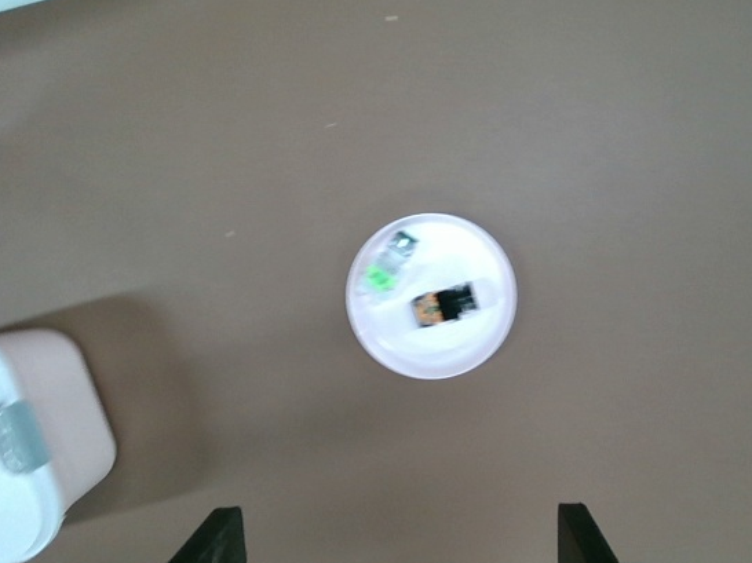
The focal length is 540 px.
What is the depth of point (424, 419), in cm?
63.2
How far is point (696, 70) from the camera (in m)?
0.56
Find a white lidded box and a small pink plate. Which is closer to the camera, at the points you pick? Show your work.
White lidded box: at (35, 443), depth ≈ 49.5 cm
Small pink plate: at (404, 359), depth ≈ 61.4 cm
Depths: 49.5 < 61.4
Closer to the camera: white lidded box
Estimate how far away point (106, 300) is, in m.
0.62
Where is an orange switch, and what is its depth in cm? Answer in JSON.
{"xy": [444, 303], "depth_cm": 60.3}
